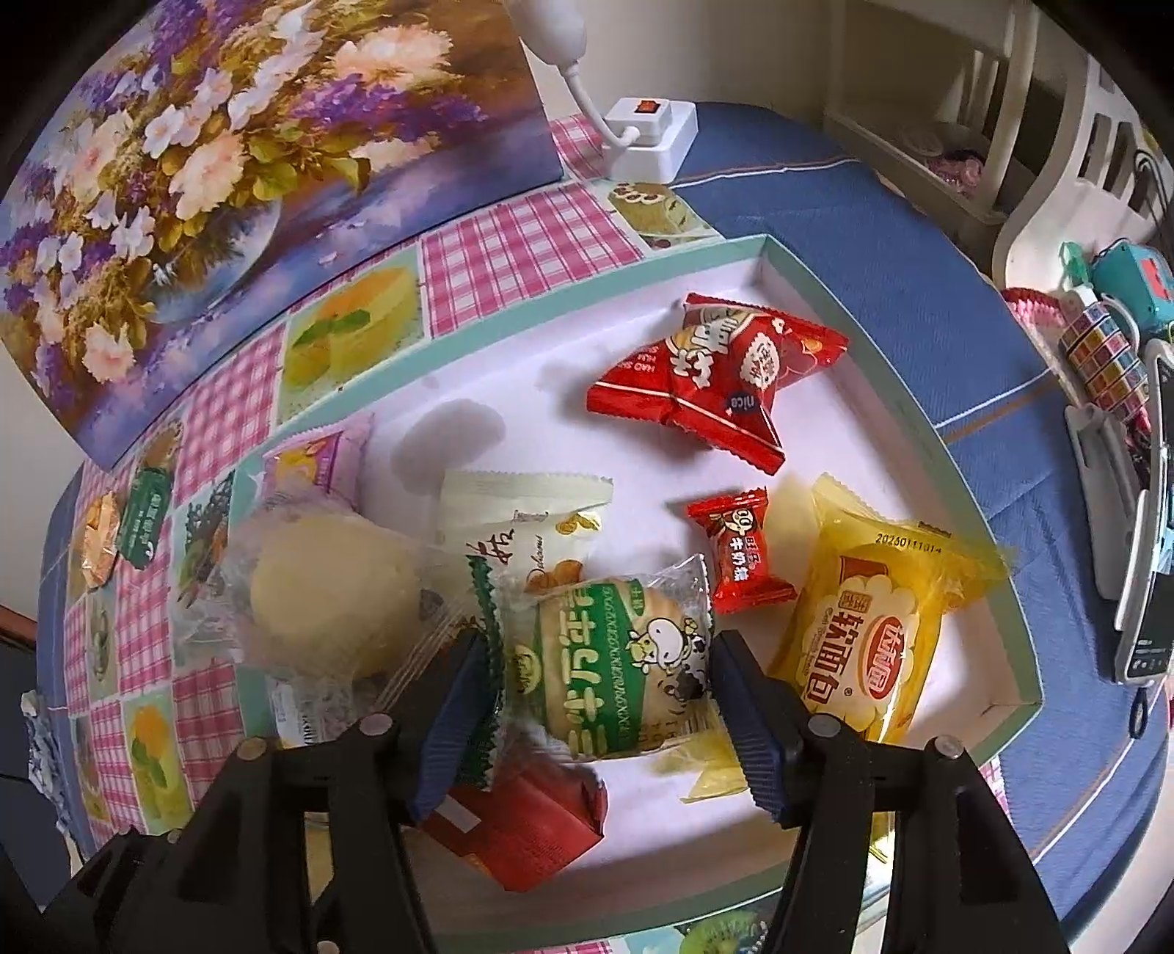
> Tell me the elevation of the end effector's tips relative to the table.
0.027 m
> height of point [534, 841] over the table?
0.031 m
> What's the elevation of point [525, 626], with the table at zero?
0.051 m
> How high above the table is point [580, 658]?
0.052 m
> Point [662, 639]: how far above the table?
0.046 m
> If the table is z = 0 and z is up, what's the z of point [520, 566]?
0.022 m
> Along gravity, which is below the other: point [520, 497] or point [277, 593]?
point [520, 497]
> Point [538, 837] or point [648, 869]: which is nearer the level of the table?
point [648, 869]
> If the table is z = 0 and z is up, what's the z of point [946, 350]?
0.000 m
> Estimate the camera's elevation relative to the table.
0.159 m
